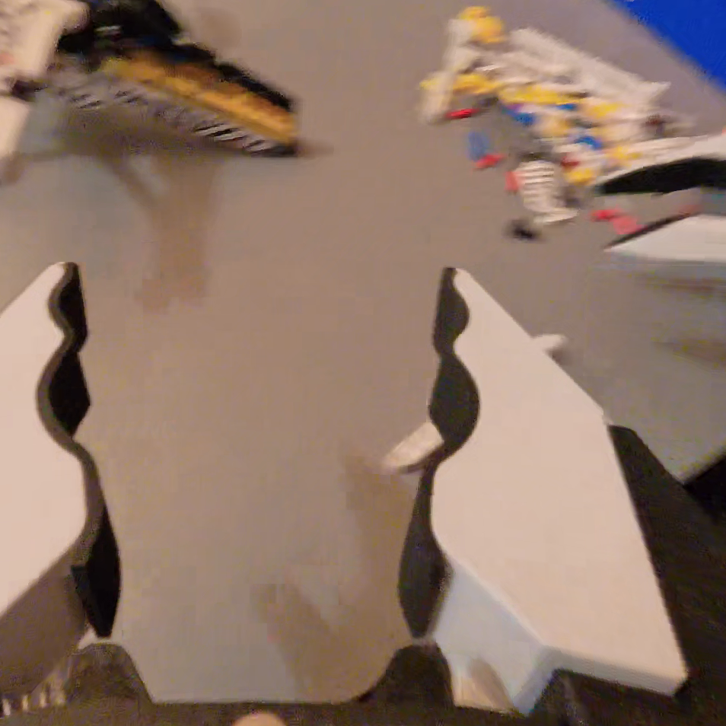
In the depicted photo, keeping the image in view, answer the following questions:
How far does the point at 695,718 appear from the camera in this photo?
0.208 feet

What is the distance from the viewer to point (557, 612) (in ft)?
0.23

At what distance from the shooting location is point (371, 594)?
0.728 feet

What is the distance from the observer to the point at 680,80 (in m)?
0.47

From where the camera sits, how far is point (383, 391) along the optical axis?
10.59 inches

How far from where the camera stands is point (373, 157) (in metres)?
0.35

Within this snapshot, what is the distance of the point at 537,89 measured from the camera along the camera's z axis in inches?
16.36

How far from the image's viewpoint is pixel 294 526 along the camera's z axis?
228 mm

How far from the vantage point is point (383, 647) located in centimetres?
21.4

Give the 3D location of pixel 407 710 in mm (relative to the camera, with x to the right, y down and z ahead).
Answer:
(3, 30, 56)
